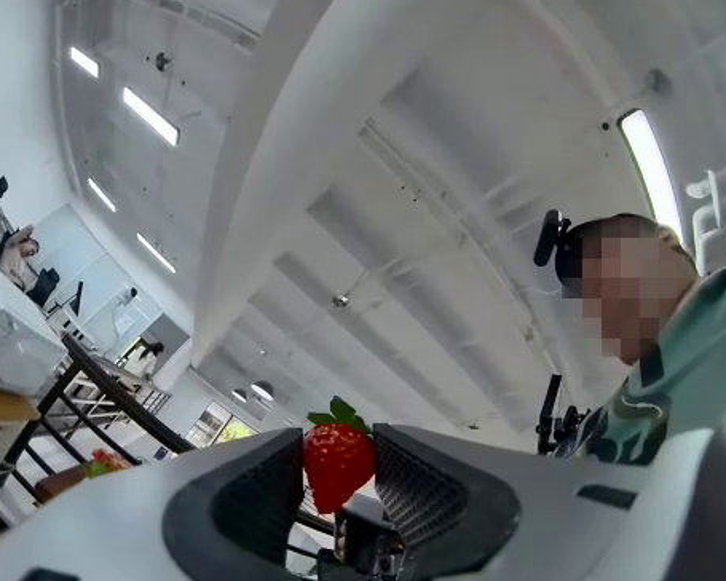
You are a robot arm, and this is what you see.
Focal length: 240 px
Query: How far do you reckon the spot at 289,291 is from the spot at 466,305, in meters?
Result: I'd say 2.973 m.
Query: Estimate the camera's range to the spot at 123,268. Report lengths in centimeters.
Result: Roughly 412.4 cm from the viewpoint.
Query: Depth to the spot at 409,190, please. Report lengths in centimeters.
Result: It's 216.8 cm away.
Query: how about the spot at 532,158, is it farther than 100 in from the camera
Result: no
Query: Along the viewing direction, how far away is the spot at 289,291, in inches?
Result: 168.8 in from the camera.
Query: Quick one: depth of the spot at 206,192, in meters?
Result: The depth is 3.443 m.
